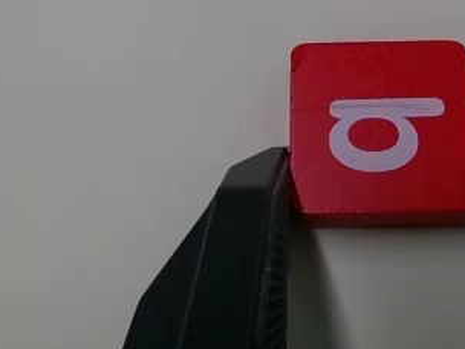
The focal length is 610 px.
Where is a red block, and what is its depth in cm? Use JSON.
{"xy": [384, 123], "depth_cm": 9.7}
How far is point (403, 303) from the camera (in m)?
0.10
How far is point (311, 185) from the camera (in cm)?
9.2
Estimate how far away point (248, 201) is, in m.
0.08
